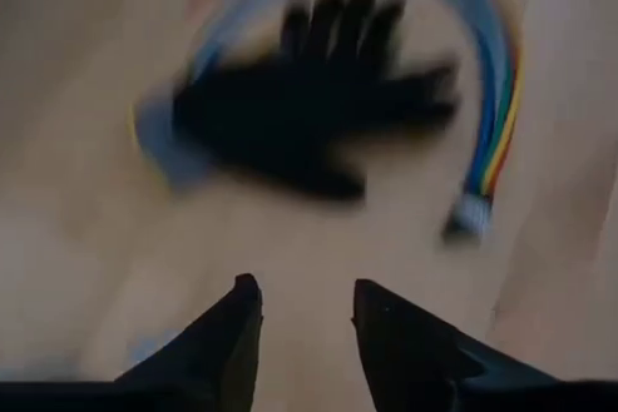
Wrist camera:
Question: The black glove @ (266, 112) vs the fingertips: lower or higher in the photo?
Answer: higher

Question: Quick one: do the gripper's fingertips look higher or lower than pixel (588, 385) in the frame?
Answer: higher

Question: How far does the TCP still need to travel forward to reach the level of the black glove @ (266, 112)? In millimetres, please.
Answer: about 172 millimetres

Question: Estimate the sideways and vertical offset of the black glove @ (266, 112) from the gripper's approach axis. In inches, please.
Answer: 0.4 inches left; 1.5 inches up

